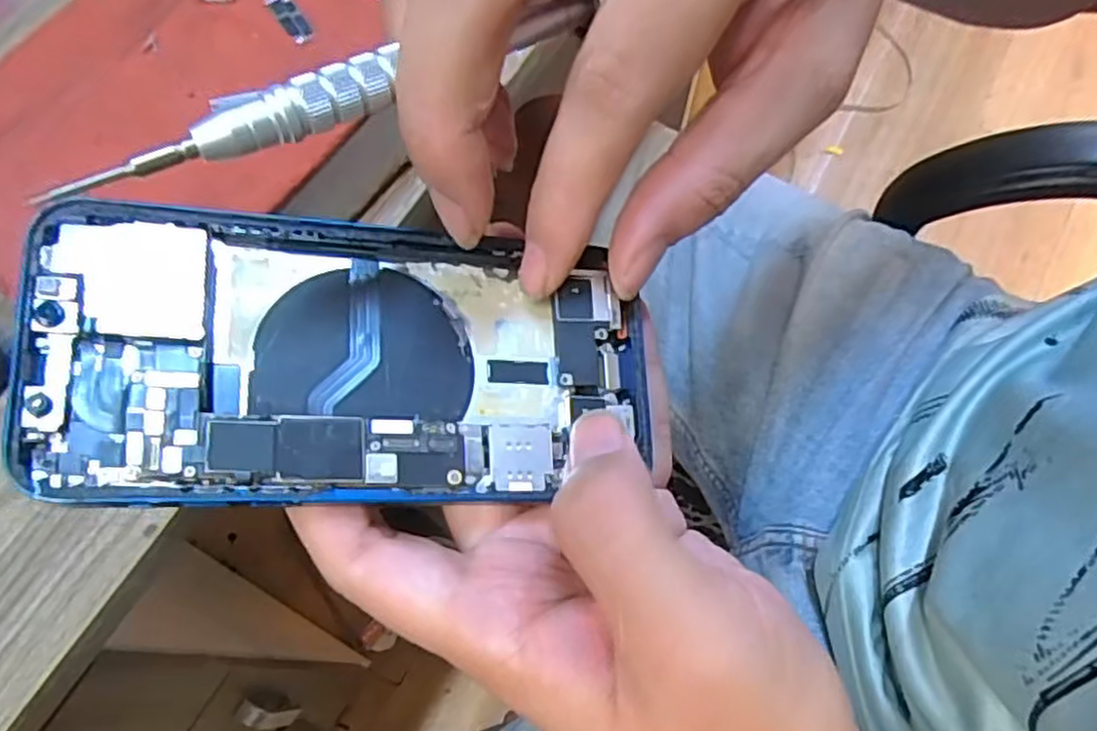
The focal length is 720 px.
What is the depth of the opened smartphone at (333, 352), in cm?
17.7
